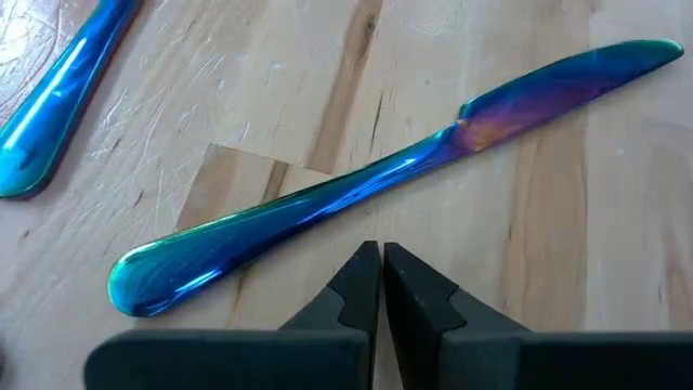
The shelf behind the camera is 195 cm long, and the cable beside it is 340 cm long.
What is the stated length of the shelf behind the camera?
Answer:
The shelf is stated to be 195 cm long.
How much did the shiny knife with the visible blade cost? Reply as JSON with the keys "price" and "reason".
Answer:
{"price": null, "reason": "The photo doesn't show what the knife cost."}
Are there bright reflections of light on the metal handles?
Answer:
Yes, bright white glints.
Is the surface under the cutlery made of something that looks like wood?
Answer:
Yes, it looks like wood.
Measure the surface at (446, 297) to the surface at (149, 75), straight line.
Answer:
0.131 metres
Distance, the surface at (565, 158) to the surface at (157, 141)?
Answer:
0.148 metres
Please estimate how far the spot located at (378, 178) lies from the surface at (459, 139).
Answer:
0.033 metres
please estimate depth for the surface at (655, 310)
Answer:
0.114 metres
